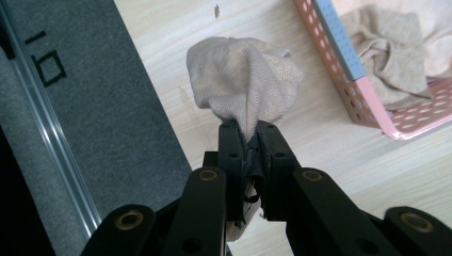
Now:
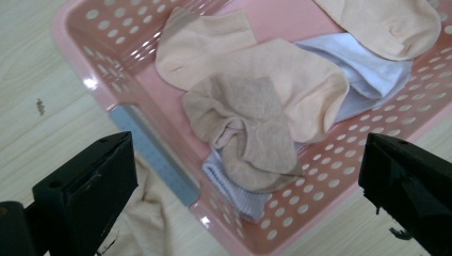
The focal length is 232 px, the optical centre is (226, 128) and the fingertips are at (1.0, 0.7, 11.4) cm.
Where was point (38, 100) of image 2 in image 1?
[217, 6]
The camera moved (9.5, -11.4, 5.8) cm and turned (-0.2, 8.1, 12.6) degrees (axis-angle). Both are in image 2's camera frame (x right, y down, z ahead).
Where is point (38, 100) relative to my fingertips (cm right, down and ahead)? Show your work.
Match in image 1: (217, 6)
Lens distortion: small
With the camera's turn undone = (217, 6) rotated by (0.2, -8.1, -12.6) degrees = (157, 11)
Shift in x = 157 - 38 = 119 px
Pixels from centre = 157 - 226 = -69 px
Depth = (focal length * move right - pixels from centre * move ahead) / shift = (232 * 9.5 - (-69) * 5.8) / 119 = (2204 - (-400.2)) / 119 = 2604.2 / 119 = 21.9 cm
Right of the camera = (x - centre x) * depth / focal length = (38 - 226) * 21.9 / 232 = -17.7 cm
Down from the camera = (y - centre y) * depth / focal length = (100 - 128) * 21.9 / 232 = -2.6 cm
From the fingertips = (right, down, depth) - fingertips = (-17.7, -2.6, 21.9) - (1.0, 0.7, 11.4) = (-18.7, -3.3, 10.5) cm
Would the fingertips close on that exact spot? no
